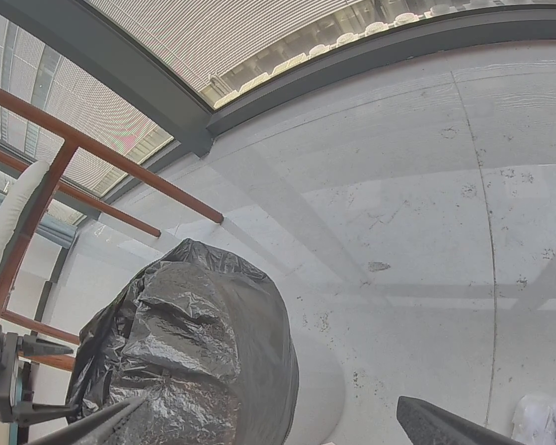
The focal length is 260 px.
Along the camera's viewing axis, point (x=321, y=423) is 27.5 cm out.
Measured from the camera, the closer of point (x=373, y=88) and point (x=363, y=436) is point (x=363, y=436).
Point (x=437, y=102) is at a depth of 43.7 cm.
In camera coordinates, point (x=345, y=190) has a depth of 46.1 cm.
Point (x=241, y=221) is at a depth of 60.1 cm.
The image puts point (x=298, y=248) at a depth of 45.9 cm.
